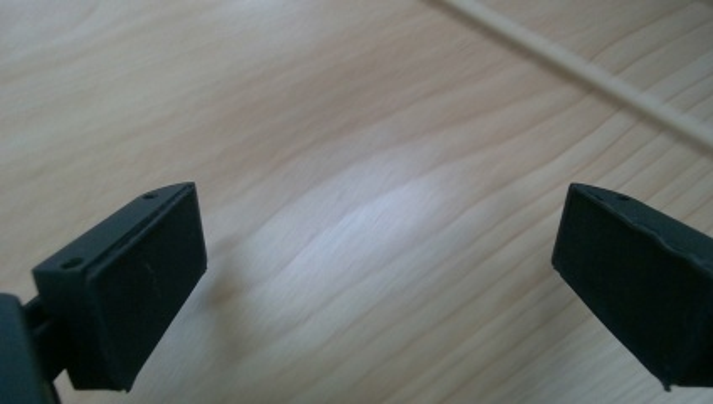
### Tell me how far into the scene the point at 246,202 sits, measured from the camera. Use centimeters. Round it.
Approximately 12 cm

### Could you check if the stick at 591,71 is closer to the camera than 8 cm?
No

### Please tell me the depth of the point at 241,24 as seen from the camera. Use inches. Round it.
Approximately 6 in

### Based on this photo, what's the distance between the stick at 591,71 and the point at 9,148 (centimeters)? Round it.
Approximately 21 cm

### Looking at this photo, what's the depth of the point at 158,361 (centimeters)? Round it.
Approximately 10 cm

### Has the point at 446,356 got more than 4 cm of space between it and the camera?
Yes

